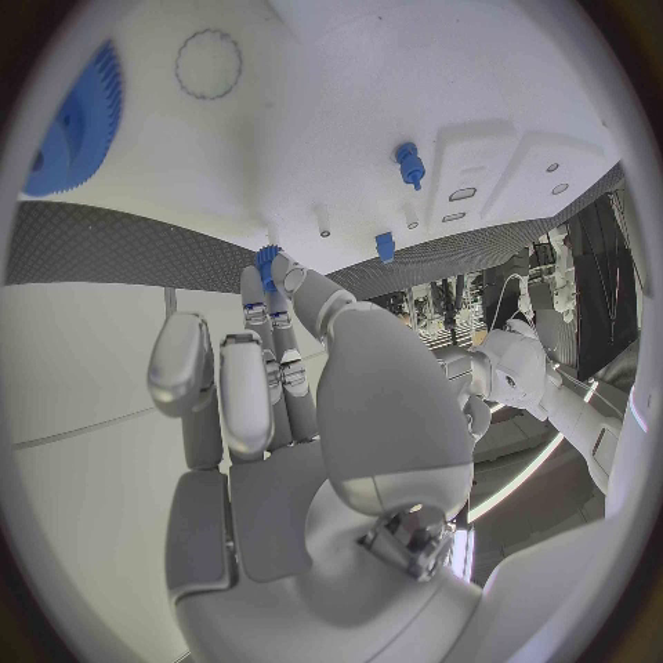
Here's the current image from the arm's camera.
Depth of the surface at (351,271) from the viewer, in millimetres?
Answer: 333 millimetres.
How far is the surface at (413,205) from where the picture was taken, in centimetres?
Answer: 14.5 centimetres.
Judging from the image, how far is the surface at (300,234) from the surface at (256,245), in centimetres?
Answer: 4.4 centimetres.
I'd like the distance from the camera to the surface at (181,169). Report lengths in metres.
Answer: 0.066 metres.
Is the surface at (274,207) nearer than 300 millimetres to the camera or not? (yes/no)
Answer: Yes.
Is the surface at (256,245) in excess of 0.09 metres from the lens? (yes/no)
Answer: Yes.
